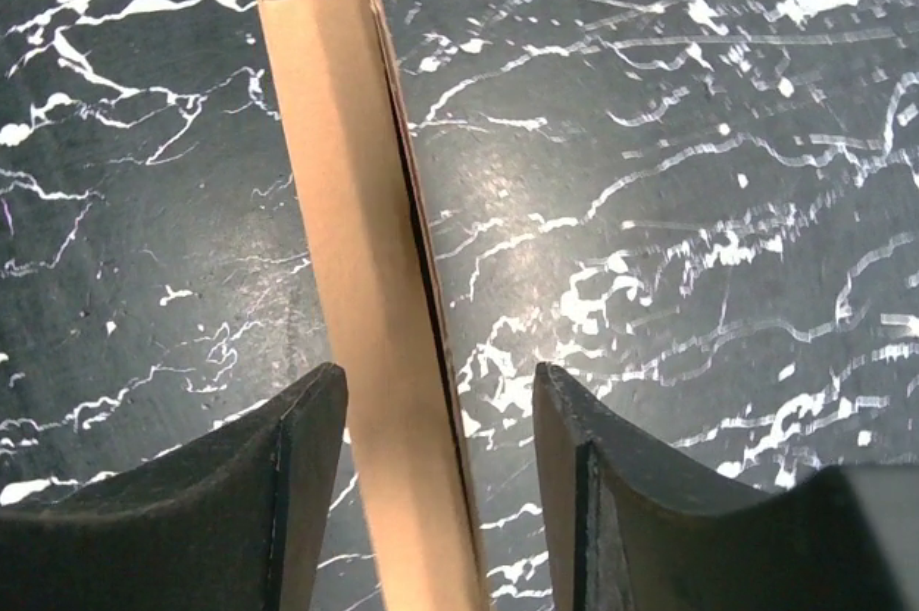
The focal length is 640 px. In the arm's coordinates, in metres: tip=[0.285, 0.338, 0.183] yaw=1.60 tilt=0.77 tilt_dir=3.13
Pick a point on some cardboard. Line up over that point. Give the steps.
Cardboard: pixel (322, 16)
Going straight down, the gripper lands at: (434, 352)
Gap right in the image: about -0.029 m
Gap up in the image: about 0.090 m
Image right, in the arm's axes = (cos(yaw), sin(yaw)) = (cos(1.60), sin(1.60)) = (-0.029, 1.000)
Image up, in the arm's axes = (-sin(yaw), cos(yaw)) = (-1.000, -0.029)
Move = gap right * image right + gap up * image up = -0.029 * (-0.029, 1.000) + 0.090 * (-1.000, -0.029) = (-0.089, -0.032) m
New position = tip + move = (0.285, 0.338) + (-0.089, -0.032) = (0.196, 0.306) m
Distance to move = sqrt((-0.089)^2 + (-0.032)^2) = 0.095 m
Lined up before the move (within 0.02 m)? 0.095 >= 0.02, so no
